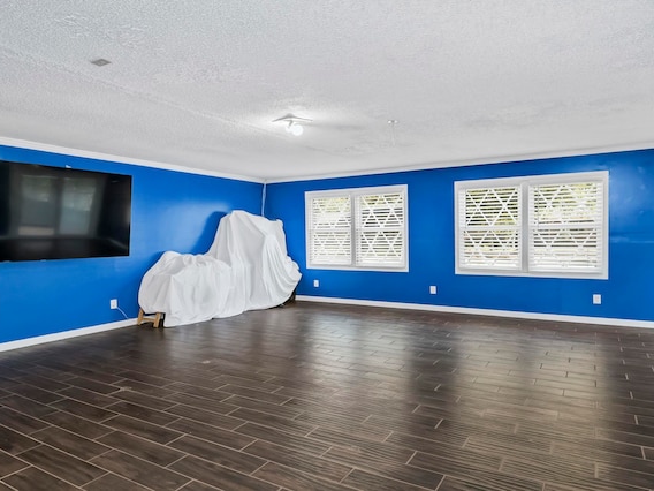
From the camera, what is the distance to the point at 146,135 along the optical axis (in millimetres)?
4754

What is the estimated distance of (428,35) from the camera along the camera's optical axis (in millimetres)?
2383

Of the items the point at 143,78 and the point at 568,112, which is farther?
the point at 568,112

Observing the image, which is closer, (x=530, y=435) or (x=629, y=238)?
(x=530, y=435)

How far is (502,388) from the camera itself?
341 cm

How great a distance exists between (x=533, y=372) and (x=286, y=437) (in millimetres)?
2304

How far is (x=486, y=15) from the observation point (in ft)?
7.14

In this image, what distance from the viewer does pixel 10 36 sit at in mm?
2398

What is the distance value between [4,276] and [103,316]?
129cm

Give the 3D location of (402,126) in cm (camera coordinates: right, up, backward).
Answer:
(74, 117, -439)

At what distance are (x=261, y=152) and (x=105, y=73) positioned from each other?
9.48ft

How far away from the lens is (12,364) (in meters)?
4.27

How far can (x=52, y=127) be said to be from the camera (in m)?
4.36

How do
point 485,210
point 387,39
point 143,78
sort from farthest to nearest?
point 485,210
point 143,78
point 387,39

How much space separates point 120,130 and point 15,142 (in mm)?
1354

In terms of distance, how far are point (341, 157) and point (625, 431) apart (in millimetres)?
4495

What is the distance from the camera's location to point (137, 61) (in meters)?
2.76

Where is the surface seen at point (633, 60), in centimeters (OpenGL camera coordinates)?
(189, 114, -274)

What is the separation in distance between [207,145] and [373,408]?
144 inches

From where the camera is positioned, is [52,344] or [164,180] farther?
[164,180]

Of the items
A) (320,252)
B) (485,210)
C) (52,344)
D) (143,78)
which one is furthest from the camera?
(320,252)

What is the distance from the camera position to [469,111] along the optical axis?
3866 mm

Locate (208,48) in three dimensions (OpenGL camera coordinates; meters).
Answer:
(-0.67, 1.12, -2.56)
